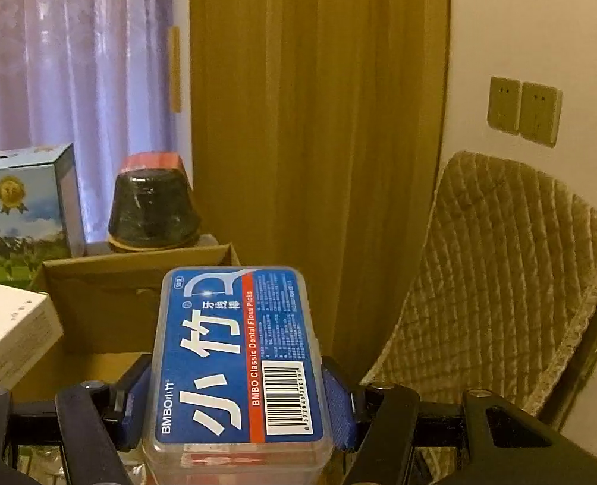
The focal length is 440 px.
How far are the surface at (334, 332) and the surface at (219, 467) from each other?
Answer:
It's about 93.2 cm.
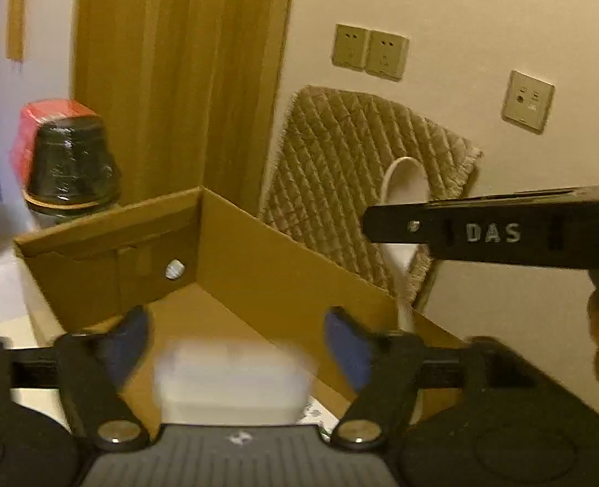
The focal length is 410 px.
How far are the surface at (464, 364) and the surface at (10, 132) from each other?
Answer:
It's about 120.8 cm.
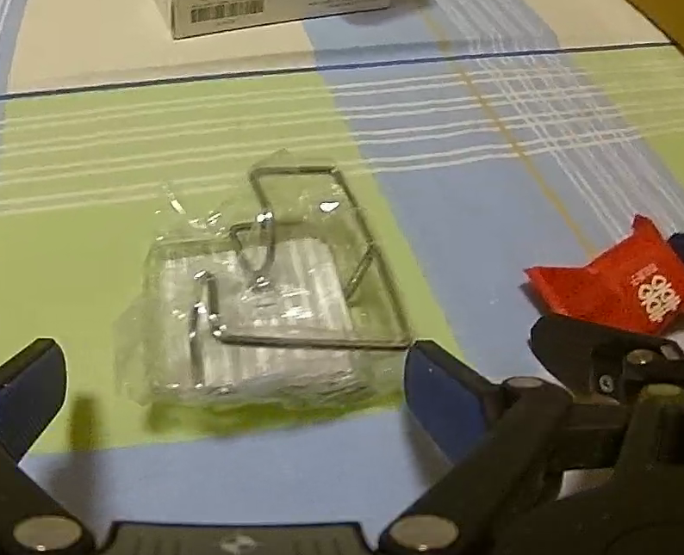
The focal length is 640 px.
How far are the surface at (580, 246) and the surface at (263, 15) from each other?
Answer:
It's about 18.7 cm.
